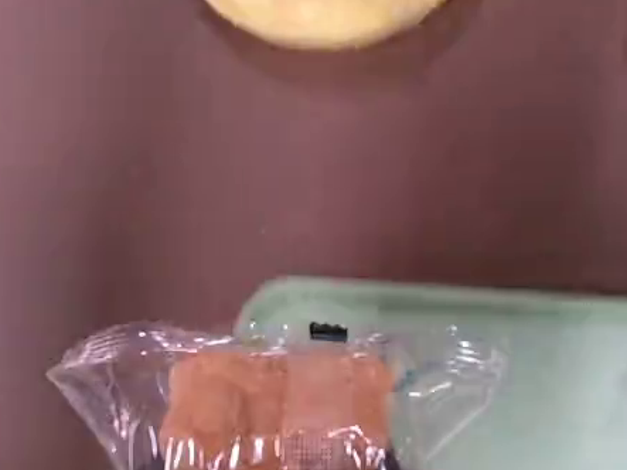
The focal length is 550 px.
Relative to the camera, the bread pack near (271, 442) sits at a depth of 10.9 cm.
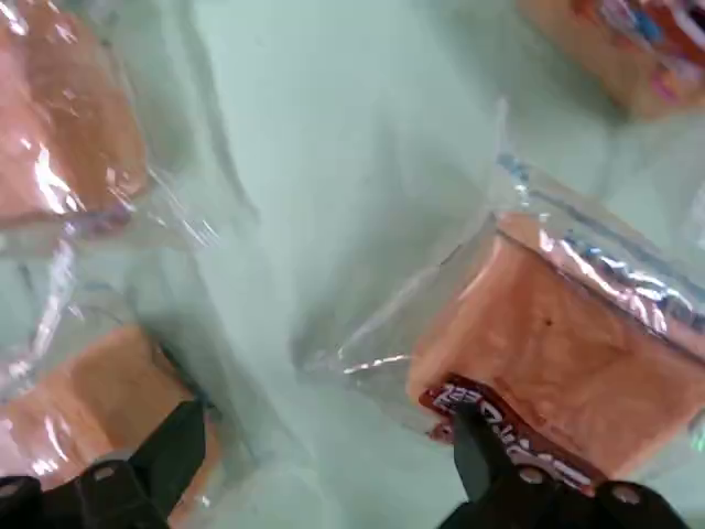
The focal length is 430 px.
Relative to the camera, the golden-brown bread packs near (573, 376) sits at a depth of 12.3 cm.
